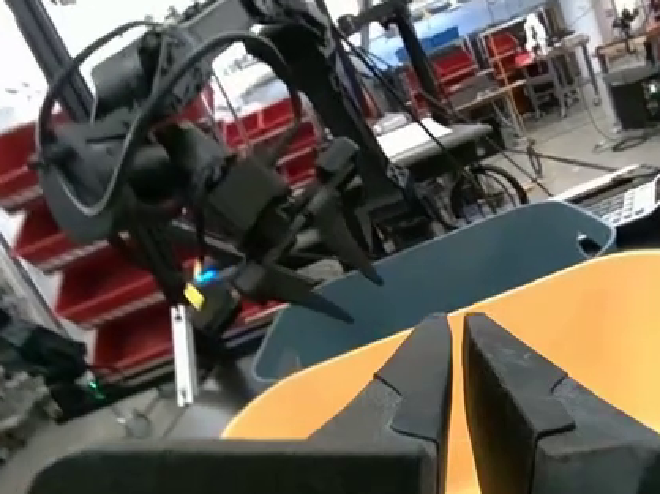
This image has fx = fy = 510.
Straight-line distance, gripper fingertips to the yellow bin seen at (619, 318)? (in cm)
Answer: 23.6 centimeters.
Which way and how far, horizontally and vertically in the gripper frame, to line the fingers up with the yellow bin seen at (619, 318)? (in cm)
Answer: Right by 12.3 centimeters and down by 9.2 centimeters.
